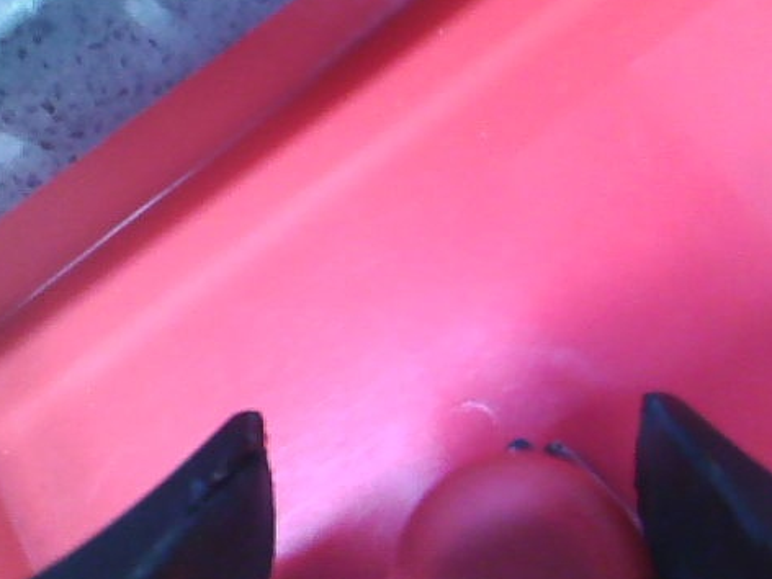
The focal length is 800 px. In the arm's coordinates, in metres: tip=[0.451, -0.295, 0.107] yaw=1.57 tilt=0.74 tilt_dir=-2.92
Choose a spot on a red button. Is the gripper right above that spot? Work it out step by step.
Red button: at (525, 560)
Spot straight below the gripper: (465, 465)
Error right in the image ≈ 0.009 m
Error up in the image ≈ -0.012 m
Image right, in the arm's axes = (cos(yaw), sin(yaw)) = (cos(1.57), sin(1.57)) = (0.001, 1.000)
Image up, in the arm's axes = (-sin(yaw), cos(yaw)) = (-1.000, 0.001)
Move = error right × image right + error up × image up = 0.009 × (0.001, 1.000) + (-0.012) × (-1.000, 0.001) = (0.012, 0.009) m
Goal = tip + move = (0.451, -0.295) + (0.012, 0.009) = (0.463, -0.286) m
Distance to move = √(0.012² + 0.009²) = 0.015 m
Lined up (within 0.02 m)? 0.015 < 0.02, so yes
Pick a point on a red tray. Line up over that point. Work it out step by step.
Red tray: at (612, 197)
Spot straight below the gripper: (465, 465)
Error right in the image ≈ 0.025 m
Error up in the image ≈ 0.070 m
Image right, in the arm's axes = (cos(yaw), sin(yaw)) = (cos(1.57), sin(1.57)) = (0.001, 1.000)
Image up, in the arm's axes = (-sin(yaw), cos(yaw)) = (-1.000, 0.001)
Move = error right × image right + error up × image up = 0.025 × (0.001, 1.000) + 0.070 × (-1.000, 0.001) = (-0.070, 0.025) m
Goal = tip + move = (0.451, -0.295) + (-0.070, 0.025) = (0.381, -0.270) m
Distance to move = √((-0.070)² + 0.025²) = 0.074 m
Already lined up (within 0.02 m)? 0.074 ≥ 0.02, so no
